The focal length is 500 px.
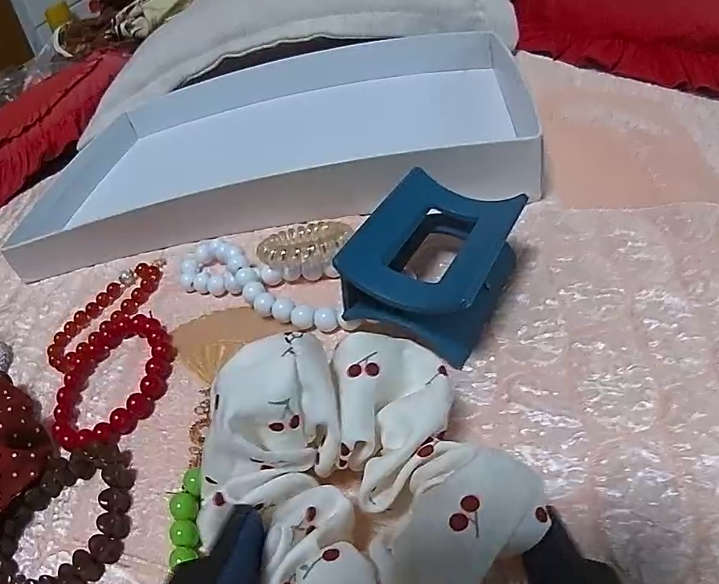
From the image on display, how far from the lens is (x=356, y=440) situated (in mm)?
115

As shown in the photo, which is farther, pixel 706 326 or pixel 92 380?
pixel 92 380

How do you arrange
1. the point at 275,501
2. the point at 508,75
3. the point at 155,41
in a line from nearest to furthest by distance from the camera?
1. the point at 275,501
2. the point at 508,75
3. the point at 155,41

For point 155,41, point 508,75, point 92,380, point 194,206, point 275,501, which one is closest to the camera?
point 275,501

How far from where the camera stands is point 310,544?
10.0 centimetres

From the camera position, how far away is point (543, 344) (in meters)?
0.160

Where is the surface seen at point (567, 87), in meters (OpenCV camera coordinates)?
(0.147, -0.157, 0.320)

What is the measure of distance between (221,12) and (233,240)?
0.291 m

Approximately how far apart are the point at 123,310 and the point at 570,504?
0.212 metres

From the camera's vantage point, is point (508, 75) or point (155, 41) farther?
point (155, 41)

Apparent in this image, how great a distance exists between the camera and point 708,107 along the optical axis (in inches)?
11.16

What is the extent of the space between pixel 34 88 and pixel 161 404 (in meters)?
0.605

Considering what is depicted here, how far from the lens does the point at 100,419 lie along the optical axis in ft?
0.593

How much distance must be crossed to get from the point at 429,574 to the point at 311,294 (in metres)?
0.133

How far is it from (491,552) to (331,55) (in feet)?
1.264

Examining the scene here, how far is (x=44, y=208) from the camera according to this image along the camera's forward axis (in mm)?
322

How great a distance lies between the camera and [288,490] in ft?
0.368

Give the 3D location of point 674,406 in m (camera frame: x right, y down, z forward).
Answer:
(0.099, 0.032, 0.130)

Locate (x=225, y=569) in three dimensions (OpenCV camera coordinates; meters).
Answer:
(-0.027, 0.052, 0.082)

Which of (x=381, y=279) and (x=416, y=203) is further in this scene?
(x=416, y=203)

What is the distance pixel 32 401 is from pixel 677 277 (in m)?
0.294

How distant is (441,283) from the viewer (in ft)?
0.507

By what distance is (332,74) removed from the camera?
0.386m
